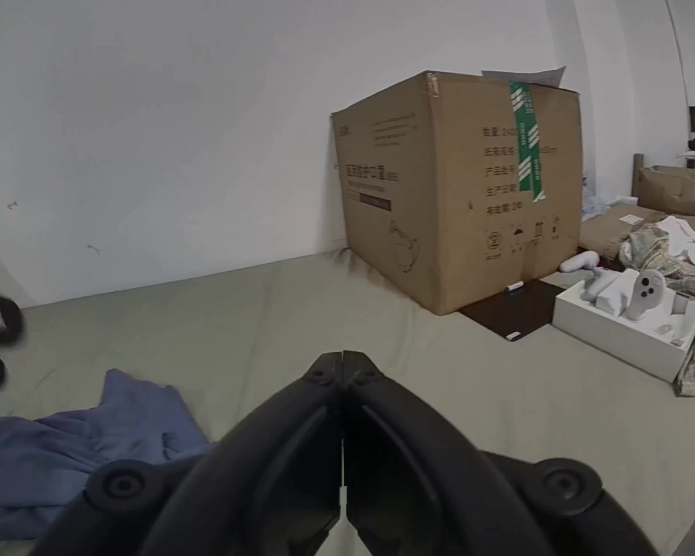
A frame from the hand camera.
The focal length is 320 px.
Point (475, 40) has a depth from the camera of 1.100 metres.
Point (558, 86) has a depth from the camera of 0.582 metres.
Point (269, 219) has a depth from the camera of 1.075 metres.
